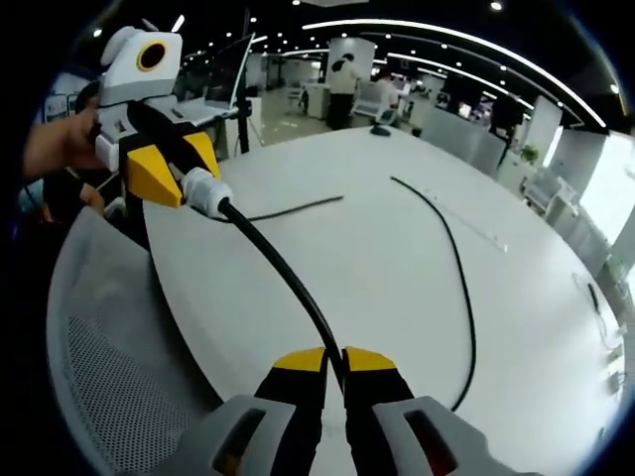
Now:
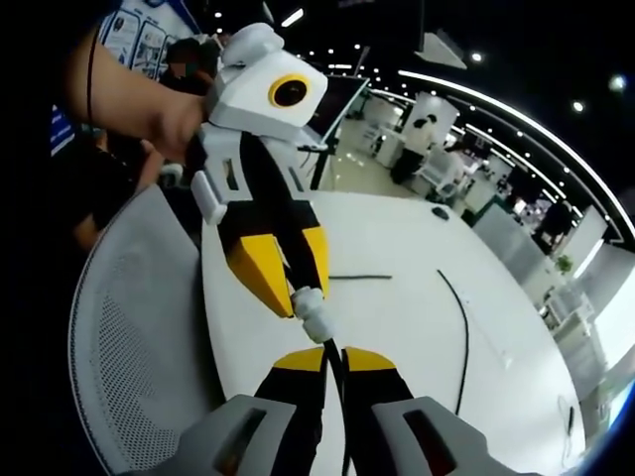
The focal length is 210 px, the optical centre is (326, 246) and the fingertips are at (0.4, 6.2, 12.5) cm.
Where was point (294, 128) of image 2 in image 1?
[167, 81]
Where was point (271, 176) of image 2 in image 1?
[151, 115]
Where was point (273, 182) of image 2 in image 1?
[153, 118]
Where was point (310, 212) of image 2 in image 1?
[190, 126]
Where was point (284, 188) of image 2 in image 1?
[164, 118]
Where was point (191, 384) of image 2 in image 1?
[171, 375]
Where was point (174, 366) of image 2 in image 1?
[148, 363]
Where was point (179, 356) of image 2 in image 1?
[151, 352]
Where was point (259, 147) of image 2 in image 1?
[142, 105]
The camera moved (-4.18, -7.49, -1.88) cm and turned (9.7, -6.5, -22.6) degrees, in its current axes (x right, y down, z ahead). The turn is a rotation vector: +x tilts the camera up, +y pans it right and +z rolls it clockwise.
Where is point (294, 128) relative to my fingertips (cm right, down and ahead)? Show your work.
Match in image 1: (167, 81)
Lens distortion: too large to triangulate
Depth ≈ 14.3 cm
Right of the camera ≈ -2.5 cm
Down from the camera ≈ -9.1 cm
Offset = (right, down, depth) − fingertips = (-2.5, -9.1, 14.3) − (0.4, 6.2, 12.5) = (-2.9, -15.3, 1.8) cm
Between the fingers? no
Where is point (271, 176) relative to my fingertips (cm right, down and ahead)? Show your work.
Match in image 1: (151, 115)
Lens distortion: too large to triangulate
Depth ≈ 13.9 cm
Right of the camera ≈ -3.9 cm
Down from the camera ≈ -5.0 cm
Offset = (right, down, depth) − fingertips = (-3.9, -5.0, 13.9) − (0.4, 6.2, 12.5) = (-4.3, -11.2, 1.4) cm
Between the fingers? no
